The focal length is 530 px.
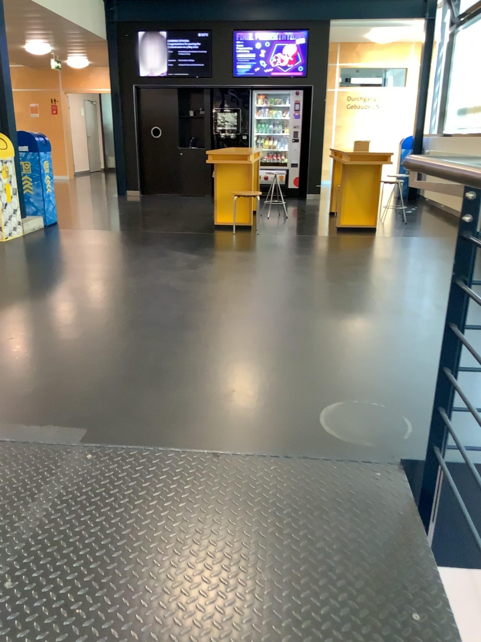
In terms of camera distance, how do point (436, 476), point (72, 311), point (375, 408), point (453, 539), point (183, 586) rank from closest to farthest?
1. point (183, 586)
2. point (436, 476)
3. point (453, 539)
4. point (375, 408)
5. point (72, 311)

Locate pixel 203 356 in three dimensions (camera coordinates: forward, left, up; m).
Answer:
(2.68, 0.18, -0.21)

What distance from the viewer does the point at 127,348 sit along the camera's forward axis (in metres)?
2.76

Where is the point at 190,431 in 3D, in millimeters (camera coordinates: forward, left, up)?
(1997, 184, -439)

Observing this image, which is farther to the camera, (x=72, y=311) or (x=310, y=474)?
(x=72, y=311)

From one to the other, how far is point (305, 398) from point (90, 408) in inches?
35.1

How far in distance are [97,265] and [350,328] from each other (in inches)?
92.3

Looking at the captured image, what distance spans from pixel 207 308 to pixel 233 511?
196 cm

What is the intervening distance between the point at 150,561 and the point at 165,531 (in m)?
0.11

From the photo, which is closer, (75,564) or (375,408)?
(75,564)

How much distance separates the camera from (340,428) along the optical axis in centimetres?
203

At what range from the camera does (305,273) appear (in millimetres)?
4281

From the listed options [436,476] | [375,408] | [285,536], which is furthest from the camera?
[375,408]

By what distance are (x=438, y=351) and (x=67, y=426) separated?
1.36 meters

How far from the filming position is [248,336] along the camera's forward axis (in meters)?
2.96

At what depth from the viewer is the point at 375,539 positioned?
146 centimetres

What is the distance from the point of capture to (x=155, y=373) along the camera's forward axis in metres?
2.48

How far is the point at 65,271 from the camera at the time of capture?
4.33m

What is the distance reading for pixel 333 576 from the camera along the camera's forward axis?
1333mm

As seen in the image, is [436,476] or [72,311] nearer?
[436,476]

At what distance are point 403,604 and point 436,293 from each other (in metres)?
2.75

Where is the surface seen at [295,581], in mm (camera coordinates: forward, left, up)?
(1317, -139, -661)

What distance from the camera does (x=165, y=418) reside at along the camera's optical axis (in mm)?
2082
